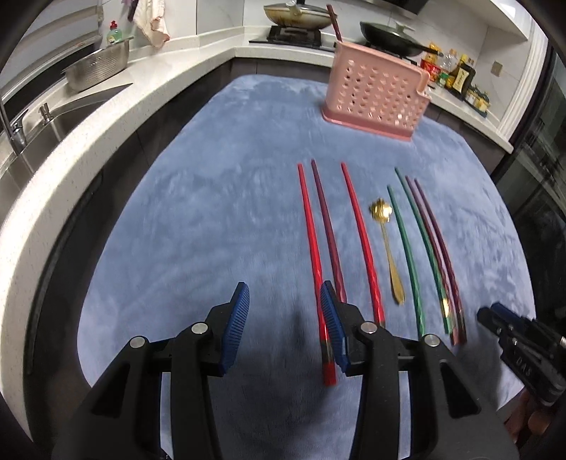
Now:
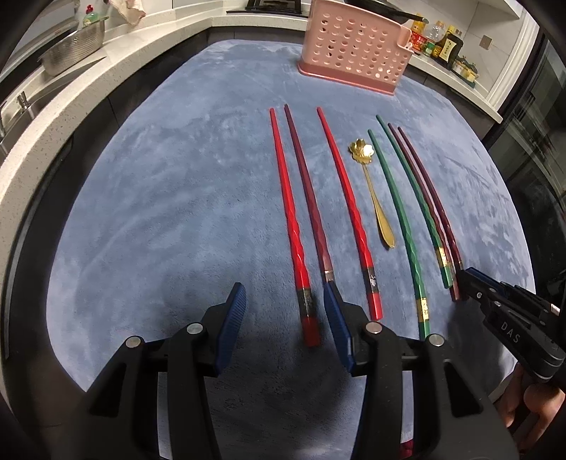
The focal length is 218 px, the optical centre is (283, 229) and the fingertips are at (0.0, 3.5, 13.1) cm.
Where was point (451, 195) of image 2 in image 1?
[459, 246]
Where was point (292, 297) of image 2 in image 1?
[317, 347]
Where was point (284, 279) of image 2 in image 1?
[310, 332]
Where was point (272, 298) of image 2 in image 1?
[300, 348]
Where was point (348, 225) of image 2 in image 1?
[365, 283]
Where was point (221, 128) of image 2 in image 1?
[253, 183]
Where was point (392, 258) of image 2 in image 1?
[401, 312]
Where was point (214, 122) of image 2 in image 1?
[246, 176]
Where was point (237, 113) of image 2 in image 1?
[267, 166]
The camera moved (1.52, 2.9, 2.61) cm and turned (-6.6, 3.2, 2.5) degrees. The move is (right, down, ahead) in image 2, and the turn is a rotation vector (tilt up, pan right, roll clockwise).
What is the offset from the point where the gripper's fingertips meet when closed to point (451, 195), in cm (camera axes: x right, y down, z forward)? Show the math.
Same point in image 1: (459, 246)
Lens distortion: too large to triangulate
Depth ≈ 21.3 cm
Right of the camera ≈ 21.2 cm
Down from the camera ≈ -4.3 cm
Offset = (right, down, depth) - fingertips = (21.2, -4.3, 21.3) - (0.0, 3.5, 13.1) = (21.2, -7.8, 8.2) cm
Between the fingers? no
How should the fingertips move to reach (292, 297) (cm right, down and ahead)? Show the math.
Same point in image 1: (317, 347)
Lens distortion: too large to triangulate
Depth ≈ 14.1 cm
Right of the camera = (x - centre x) × depth / focal length = (292 - 283) × 14.1 / 218 = 0.6 cm
Down from the camera = (y - centre y) × depth / focal length = (297 - 229) × 14.1 / 218 = 4.4 cm
Offset = (right, down, depth) - fingertips = (0.6, 4.4, 14.1) - (0.0, 3.5, 13.1) = (0.6, 0.9, 1.0) cm
Between the fingers? maybe
